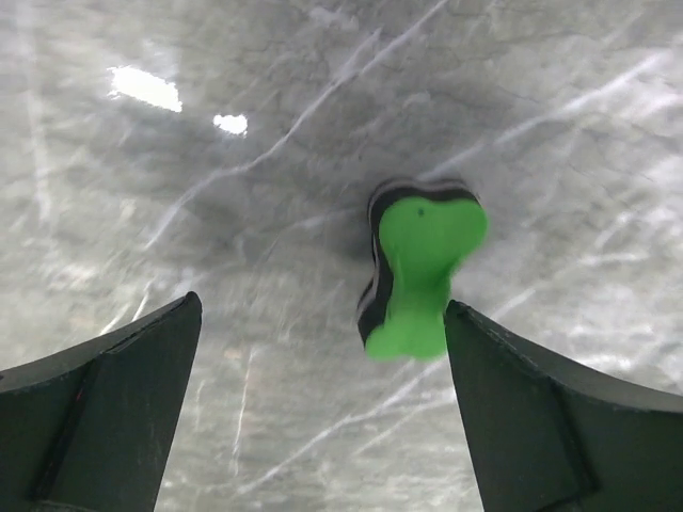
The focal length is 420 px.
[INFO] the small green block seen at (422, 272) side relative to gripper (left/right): Right
